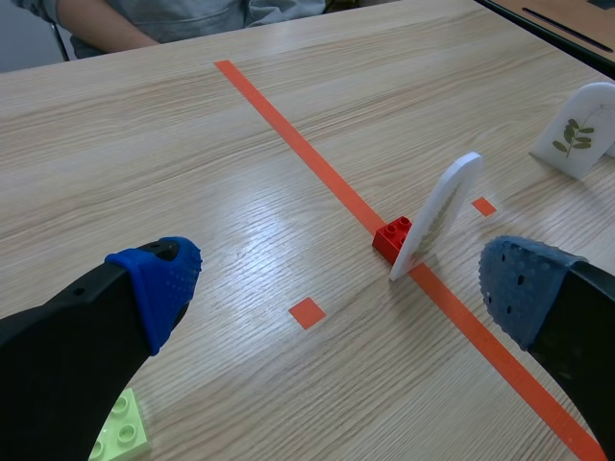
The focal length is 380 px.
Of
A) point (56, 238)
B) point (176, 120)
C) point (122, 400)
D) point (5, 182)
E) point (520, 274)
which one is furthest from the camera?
point (176, 120)

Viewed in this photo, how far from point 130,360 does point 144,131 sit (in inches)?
13.14

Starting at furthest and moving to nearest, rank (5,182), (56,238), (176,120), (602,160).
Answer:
(602,160), (176,120), (5,182), (56,238)

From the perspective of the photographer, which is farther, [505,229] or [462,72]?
[462,72]

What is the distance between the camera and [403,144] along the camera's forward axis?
1.344 feet

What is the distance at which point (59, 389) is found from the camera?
6.7 centimetres

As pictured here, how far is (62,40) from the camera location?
0.758m

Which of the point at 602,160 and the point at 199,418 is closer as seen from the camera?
the point at 199,418

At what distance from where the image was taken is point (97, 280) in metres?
0.078

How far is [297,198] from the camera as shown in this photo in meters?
0.342

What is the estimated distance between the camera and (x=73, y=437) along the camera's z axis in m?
0.071

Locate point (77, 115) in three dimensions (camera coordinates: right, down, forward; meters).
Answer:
(-0.229, -0.120, 0.367)

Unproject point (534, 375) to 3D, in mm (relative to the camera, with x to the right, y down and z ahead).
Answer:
(163, 100, 272)

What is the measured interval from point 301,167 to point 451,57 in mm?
341

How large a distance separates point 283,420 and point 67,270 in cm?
18.6

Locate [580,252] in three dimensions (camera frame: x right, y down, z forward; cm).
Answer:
(25.5, 1.3, 35.3)

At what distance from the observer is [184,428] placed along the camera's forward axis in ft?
0.729

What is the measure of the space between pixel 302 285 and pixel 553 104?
1.498 feet

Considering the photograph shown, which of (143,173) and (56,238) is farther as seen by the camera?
(143,173)

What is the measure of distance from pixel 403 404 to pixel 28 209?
0.318 m

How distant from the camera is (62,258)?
10.85 inches

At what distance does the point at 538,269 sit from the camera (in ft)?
0.282

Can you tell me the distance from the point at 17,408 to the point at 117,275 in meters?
0.028
